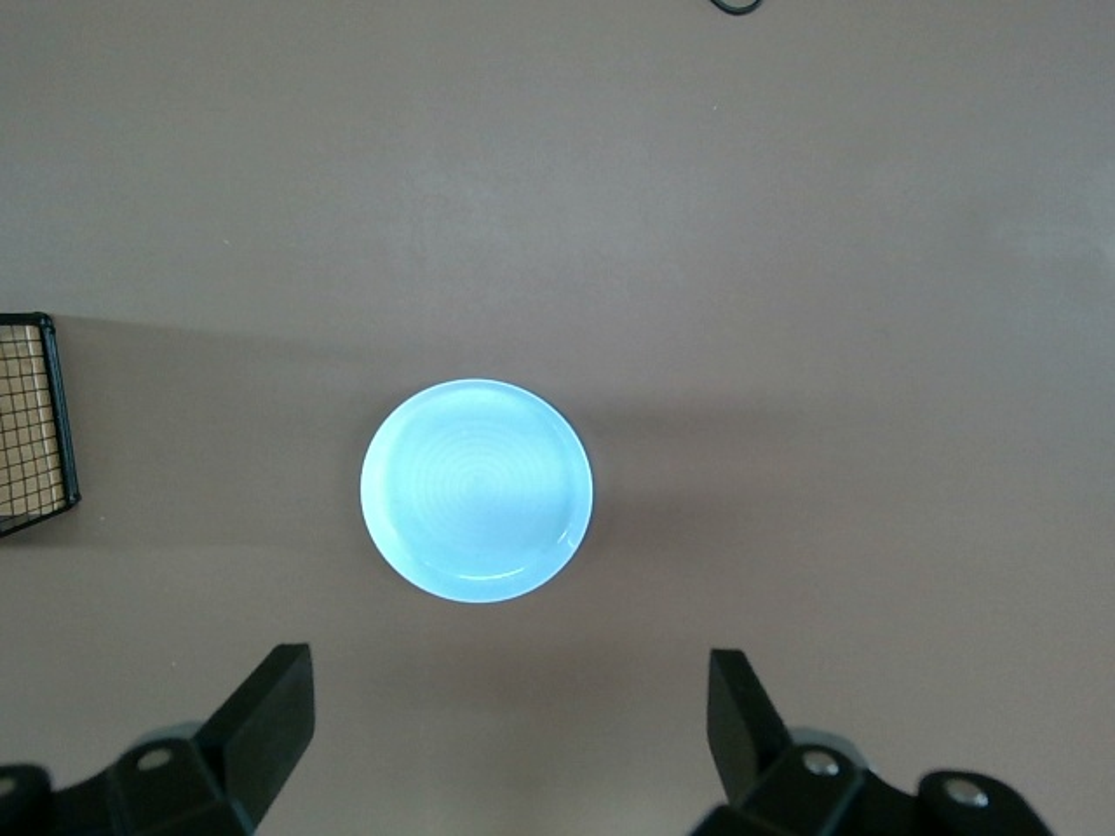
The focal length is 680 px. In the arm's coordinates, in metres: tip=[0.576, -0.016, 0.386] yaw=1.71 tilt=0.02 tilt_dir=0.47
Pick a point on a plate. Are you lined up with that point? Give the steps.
Plate: pixel (478, 474)
Going straight down, the gripper lands at: (540, 428)
Error right in the image ≈ -0.052 m
Error up in the image ≈ -0.038 m
Image right, in the arm's axes = (cos(yaw), sin(yaw)) = (cos(1.71), sin(1.71)) = (-0.139, 0.990)
Image up, in the arm's axes = (-sin(yaw), cos(yaw)) = (-0.990, -0.139)
Move = error right · image right + error up · image up = -0.052 · (-0.139, 0.990) + (-0.038) · (-0.990, -0.139) = (0.045, -0.046) m
Goal = tip + move = (0.576, -0.016) + (0.045, -0.046) = (0.621, -0.062) m
Distance to move = √(0.045² + (-0.046)²) = 0.064 m
Lined up (within 0.02 m)? 0.064 ≥ 0.02, so no
